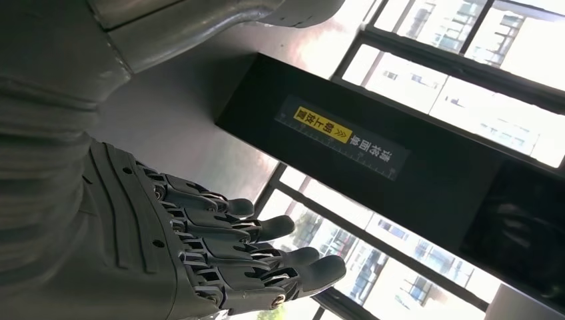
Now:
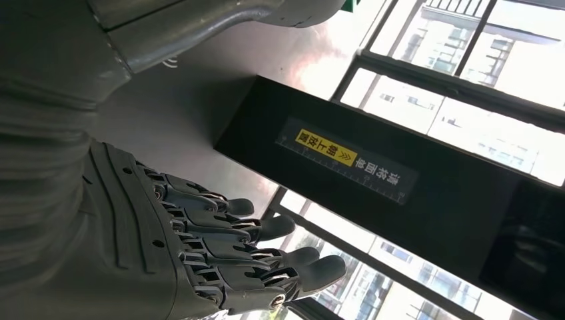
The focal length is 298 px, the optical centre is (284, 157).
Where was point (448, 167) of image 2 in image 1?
[441, 146]
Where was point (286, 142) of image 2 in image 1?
[284, 119]
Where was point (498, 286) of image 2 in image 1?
[480, 258]
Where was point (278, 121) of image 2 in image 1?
[278, 99]
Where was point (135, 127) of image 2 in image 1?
[139, 103]
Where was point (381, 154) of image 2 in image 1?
[375, 132]
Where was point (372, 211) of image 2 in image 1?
[366, 187]
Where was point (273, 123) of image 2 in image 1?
[273, 101]
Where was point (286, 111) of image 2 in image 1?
[285, 89]
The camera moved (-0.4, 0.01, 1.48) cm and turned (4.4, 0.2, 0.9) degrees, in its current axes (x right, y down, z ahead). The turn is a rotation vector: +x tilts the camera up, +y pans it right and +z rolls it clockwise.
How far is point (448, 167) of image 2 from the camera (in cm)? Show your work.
In image 1: (441, 146)
Lens distortion: small
With the camera's turn undone = (441, 146) rotated by (-4.4, -0.2, -0.9) degrees = (440, 166)
Parallax in x = 440 - 448 = -8 px, too small to triangulate
Depth by eye ~ 40.0 cm
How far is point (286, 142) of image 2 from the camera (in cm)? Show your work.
In image 1: (284, 119)
Lens distortion: small
With the camera's turn undone = (284, 119) rotated by (-4.4, -0.2, -0.9) degrees = (283, 142)
Parallax in x = 283 - 286 = -3 px, too small to triangulate
Depth by eye ~ 46.5 cm
